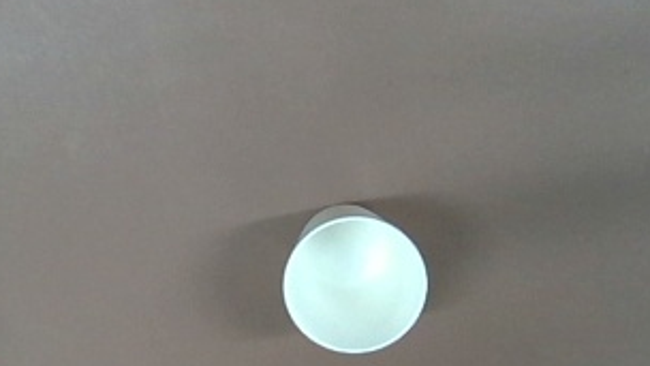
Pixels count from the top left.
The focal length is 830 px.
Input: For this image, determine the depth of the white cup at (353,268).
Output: 47.5cm
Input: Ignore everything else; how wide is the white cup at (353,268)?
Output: 7.7cm
